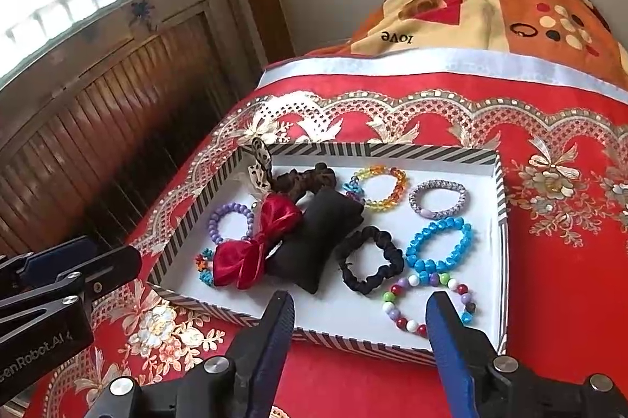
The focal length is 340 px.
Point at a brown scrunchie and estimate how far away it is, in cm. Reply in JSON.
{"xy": [292, 184], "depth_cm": 38.1}
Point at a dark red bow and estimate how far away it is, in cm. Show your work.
Position in the image: (238, 260)
Opposite edges: (215, 285), (294, 204)
Size in the image = sqrt((294 - 215)^2 + (285 - 204)^2) = 113 px
Actual size ≈ 11.1 cm
Distance = focal length * actual size / size in the image = 340 * 11.1 / 113 = 33.4 cm
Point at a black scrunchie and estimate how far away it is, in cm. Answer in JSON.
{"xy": [395, 265], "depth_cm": 28.9}
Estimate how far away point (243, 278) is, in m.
0.277
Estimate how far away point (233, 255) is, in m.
0.310
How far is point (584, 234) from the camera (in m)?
0.284
